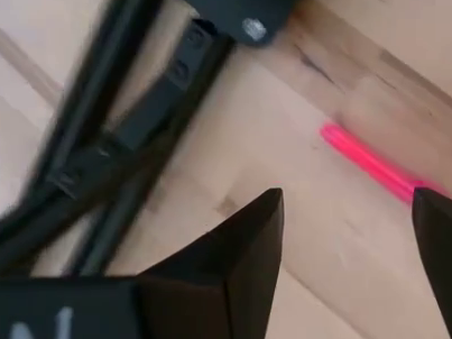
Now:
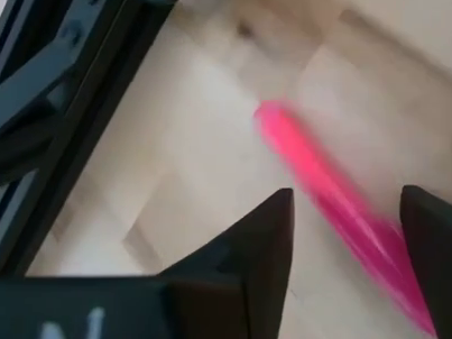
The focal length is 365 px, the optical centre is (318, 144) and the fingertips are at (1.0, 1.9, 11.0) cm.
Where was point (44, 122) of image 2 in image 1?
[160, 135]
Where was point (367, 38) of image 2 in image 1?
[398, 72]
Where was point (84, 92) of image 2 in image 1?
[185, 109]
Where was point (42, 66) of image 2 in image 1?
[163, 97]
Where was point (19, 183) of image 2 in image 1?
[132, 178]
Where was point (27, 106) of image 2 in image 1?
[156, 125]
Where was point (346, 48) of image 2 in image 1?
[382, 78]
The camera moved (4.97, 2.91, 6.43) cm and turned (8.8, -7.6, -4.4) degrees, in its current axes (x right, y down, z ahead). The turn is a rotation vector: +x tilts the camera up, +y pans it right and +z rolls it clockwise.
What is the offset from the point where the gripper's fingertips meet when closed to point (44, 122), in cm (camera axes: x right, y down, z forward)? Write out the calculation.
Same point in image 1: (160, 135)
Lens distortion: small
Without the rotation = (160, 135) rotated by (-8.8, 7.6, 4.4) degrees = (213, 181)
Shift in x = 213 - 44 = 169 px
Pixels from centre = 213 - 318 = -105 px
Depth = (focal length * move right - pixels from centre * move ahead) / shift = (365 * 4.97 - (-105) * 6.43) / 169 = (1814.05 - (-675.15)) / 169 = 2489.2 / 169 = 14.7 cm
Right of the camera: about -11.2 cm
Down from the camera: about -0.9 cm
Offset = (right, down, depth) - fingertips = (-11.2, -0.9, 14.7) - (1.0, 1.9, 11.0) = (-12.2, -2.8, 3.7) cm
Would closing now pinch that exact spot? no
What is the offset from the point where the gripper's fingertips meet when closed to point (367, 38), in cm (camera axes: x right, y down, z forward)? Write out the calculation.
Same point in image 1: (398, 72)
Lens distortion: small
Without the rotation = (398, 72) rotated by (-8.8, 7.6, 4.4) degrees = (452, 136)
Shift in y = 136 - 38 = 98 px
Pixels from centre = 136 - 144 = -8 px
Depth = (focal length * move down - pixels from centre * move ahead) / shift = (365 * 2.91 - (-8) * 6.43) / 98 = (1062.15 - (-51.44)) / 98 = 1113.59 / 98 = 11.4 cm
Right of the camera = (x - centre x) * depth / focal length = (367 - 318) * 11.4 / 365 = 1.5 cm
Down from the camera = (y - centre y) * depth / focal length = (38 - 144) * 11.4 / 365 = -3.3 cm
Offset = (right, down, depth) - fingertips = (1.5, -3.3, 11.4) - (1.0, 1.9, 11.0) = (0.5, -5.2, 0.4) cm
Would closing now pinch that exact spot? no
